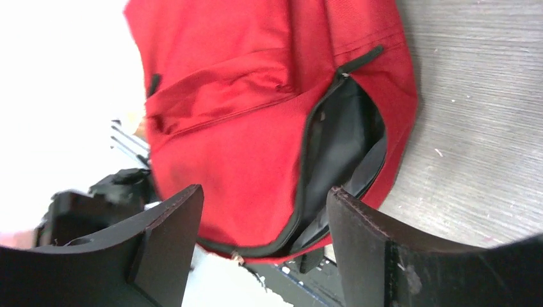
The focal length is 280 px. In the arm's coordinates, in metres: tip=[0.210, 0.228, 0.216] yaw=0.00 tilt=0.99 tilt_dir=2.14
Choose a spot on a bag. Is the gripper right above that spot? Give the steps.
Bag: at (282, 102)
Going straight down, the gripper lands at: (357, 166)
Error right in the image ≈ -0.058 m
Error up in the image ≈ 0.058 m
Image right, in the arm's axes = (cos(yaw), sin(yaw)) = (cos(0.00), sin(0.00)) = (1.000, 0.000)
Image up, in the arm's axes = (-sin(yaw), cos(yaw)) = (0.000, 1.000)
Move = error right × image right + error up × image up = -0.058 × (1.000, 0.000) + 0.058 × (0.000, 1.000) = (-0.058, 0.058) m
Target = tip + move = (0.210, 0.228) + (-0.058, 0.058) = (0.152, 0.286) m
Distance to move = √((-0.058)² + 0.058²) = 0.082 m
Lined up (within 0.02 m)? 0.082 ≥ 0.02, so no
